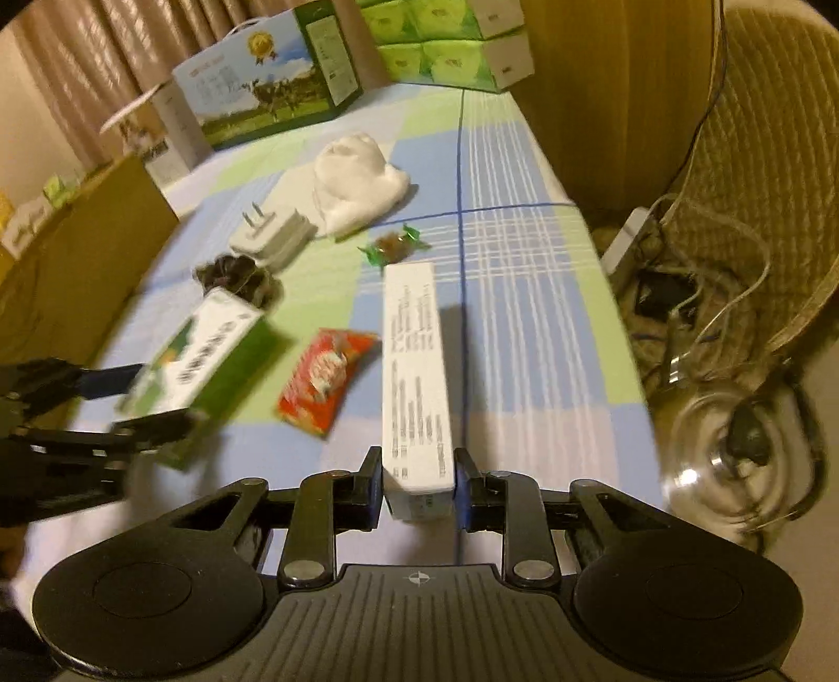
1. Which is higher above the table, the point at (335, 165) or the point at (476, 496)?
The point at (476, 496).
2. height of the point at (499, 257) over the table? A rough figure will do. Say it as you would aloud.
Zero centimetres.
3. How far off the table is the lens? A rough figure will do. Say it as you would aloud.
Eighteen centimetres.
